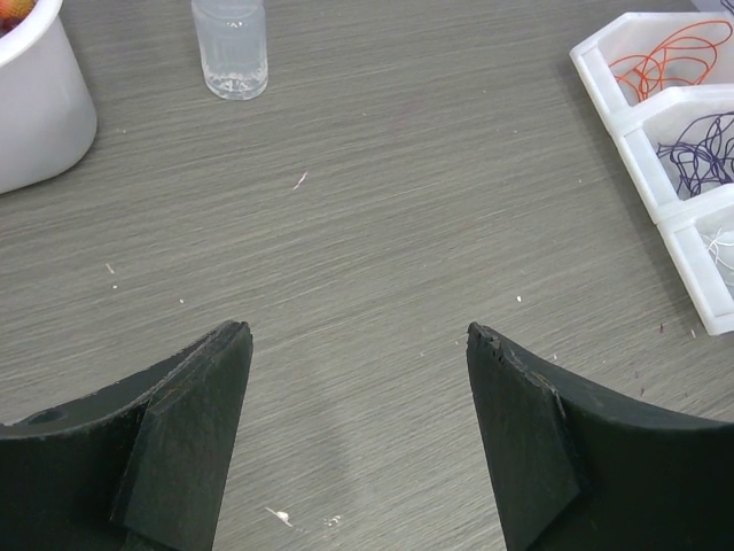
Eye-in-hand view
the camera and pixel (219, 227) more than 21 centimeters apart? Answer yes or no. Yes
the camera and pixel (130, 146) more than 100 centimeters apart? Answer yes or no. No
the camera and pixel (237, 188) more than 30 centimeters apart? Answer yes or no. Yes
the camera and pixel (491, 408) more than 22 centimeters apart? Answer yes or no. No
the camera and pixel (688, 139) more than 69 centimeters apart? Answer yes or no. No
the camera and pixel (341, 358) more than 70 centimeters apart? Answer yes or no. No
I'm wondering how far pixel (491, 408) is from pixel (415, 29). In centimetres, please. Roughly 54.8 centimeters
